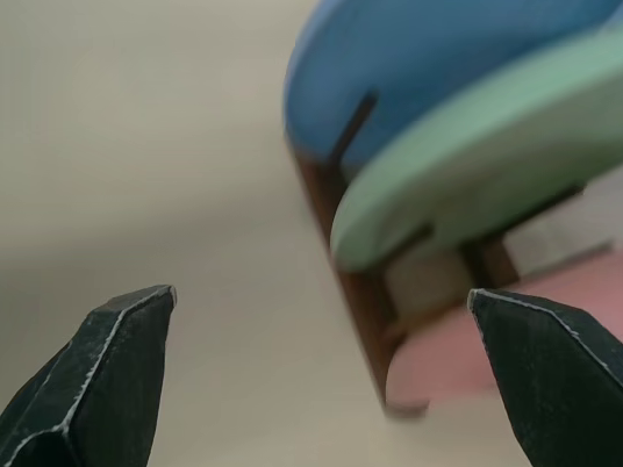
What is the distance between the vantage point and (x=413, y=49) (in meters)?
0.206

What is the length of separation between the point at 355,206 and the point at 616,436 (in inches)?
4.78

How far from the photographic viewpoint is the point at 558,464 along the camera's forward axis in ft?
0.244

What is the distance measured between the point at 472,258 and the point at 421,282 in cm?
4.0

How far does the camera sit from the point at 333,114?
235mm

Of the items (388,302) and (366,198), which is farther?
(388,302)

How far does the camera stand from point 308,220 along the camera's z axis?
0.989 ft

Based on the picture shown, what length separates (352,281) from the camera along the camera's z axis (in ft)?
0.856

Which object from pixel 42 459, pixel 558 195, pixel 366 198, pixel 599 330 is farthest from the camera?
pixel 558 195

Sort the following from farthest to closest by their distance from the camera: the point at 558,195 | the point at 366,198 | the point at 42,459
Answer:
the point at 558,195, the point at 366,198, the point at 42,459

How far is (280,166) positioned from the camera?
30.8cm

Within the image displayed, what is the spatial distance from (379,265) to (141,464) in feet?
0.631

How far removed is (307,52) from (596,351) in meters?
0.165

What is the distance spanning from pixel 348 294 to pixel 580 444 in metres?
0.198

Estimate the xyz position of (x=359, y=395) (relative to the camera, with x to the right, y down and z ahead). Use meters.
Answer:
(0.029, 0.096, 0.270)

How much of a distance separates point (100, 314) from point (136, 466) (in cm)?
2.6

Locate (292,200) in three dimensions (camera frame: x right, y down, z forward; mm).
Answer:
(-13, -22, 303)

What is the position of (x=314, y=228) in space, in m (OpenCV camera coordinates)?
(0.002, -0.003, 0.300)

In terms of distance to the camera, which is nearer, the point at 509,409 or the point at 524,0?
the point at 509,409

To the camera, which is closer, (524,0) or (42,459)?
(42,459)

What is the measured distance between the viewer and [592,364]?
0.068 meters

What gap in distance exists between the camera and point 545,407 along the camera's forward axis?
3.07 inches

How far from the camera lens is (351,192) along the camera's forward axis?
18.1 centimetres
